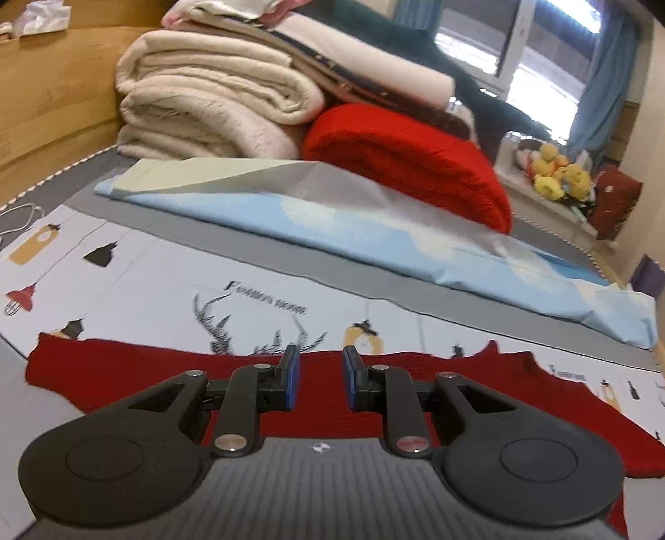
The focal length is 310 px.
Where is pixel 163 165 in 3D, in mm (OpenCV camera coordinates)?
(-383, -271, 632)

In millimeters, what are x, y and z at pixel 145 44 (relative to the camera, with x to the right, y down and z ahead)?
(-503, -657, 568)

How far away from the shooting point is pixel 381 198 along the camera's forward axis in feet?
2.309

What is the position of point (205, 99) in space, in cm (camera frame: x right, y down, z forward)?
(-28.6, -42.9, 61.3)

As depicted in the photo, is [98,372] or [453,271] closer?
[98,372]

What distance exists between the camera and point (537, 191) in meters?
1.127

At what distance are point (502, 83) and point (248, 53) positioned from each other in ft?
6.040

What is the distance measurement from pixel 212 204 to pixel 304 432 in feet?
1.571

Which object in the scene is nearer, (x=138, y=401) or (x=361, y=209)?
(x=138, y=401)

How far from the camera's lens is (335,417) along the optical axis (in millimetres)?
330

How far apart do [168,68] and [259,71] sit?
0.277 m

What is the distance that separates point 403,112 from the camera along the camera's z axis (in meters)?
0.688

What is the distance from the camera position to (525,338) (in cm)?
53.3

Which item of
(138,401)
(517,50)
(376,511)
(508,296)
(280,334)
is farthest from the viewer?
(517,50)

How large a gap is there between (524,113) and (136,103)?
1098 millimetres

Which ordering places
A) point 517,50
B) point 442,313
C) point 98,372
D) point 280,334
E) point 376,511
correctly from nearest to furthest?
point 376,511, point 98,372, point 280,334, point 442,313, point 517,50

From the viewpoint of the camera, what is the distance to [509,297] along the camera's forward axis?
24.42 inches

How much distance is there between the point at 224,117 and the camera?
0.623 metres

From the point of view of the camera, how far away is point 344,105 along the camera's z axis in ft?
2.277

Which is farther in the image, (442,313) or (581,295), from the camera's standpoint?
(581,295)

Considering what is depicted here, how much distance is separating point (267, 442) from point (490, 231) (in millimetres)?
809

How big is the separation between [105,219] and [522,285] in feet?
3.160

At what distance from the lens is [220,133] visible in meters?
0.648
